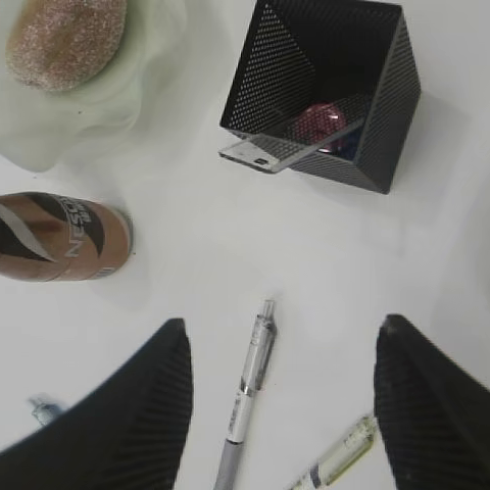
### what's the in-plane offset to the ruler from the tool tip's line
Measure in centimetres.
right: 0.3 / up: 1.4

### Quick one: depth of the pink pencil sharpener? Measure in centimetres.
30.7

### Forward distance along the gripper's axis, fingertips to the grey pen at (247, 392)? Measure in centimetres.
15.9

### Up or down from the gripper's aim in the wrist cam: how far to the grey pen at (247, 392)? Measure in centimetres.
down: 16.6

### What lateral offset do the fingertips have to make up to be aligned with the yellowish pen at (344, 464)? Measure in centimetres.
right: 4.1

### Measured only along the gripper's pointing direction, how far away from the fingertips is the ruler? Measure in centimetres.
10.9

### Up or down, going by the wrist camera, to point the end effector at the yellowish pen at (344, 464)?
down

### left or right of the gripper, the pink pencil sharpener?
right

